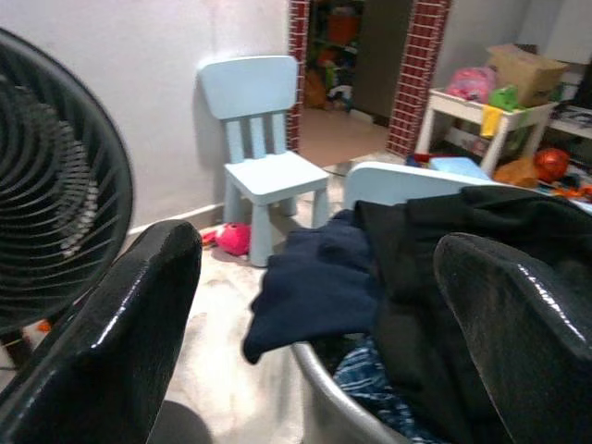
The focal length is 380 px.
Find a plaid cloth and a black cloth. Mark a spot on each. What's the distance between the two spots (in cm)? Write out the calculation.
Plaid cloth: pixel (361, 376), depth ≈ 31.7 cm
Black cloth: pixel (321, 291), depth ≈ 37.4 cm
Offset in the image plane ≈ 6.9 cm
Depth offset = 37.4 - 31.7 = 5.7 cm
Total distance = √(offset in the image plane² + depth offset²) = √(6.9² + 5.7²) = 8.9 cm
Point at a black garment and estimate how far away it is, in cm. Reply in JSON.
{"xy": [430, 367], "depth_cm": 28.1}
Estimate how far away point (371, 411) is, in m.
0.299
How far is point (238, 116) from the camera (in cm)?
133.1
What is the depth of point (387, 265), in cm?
35.8
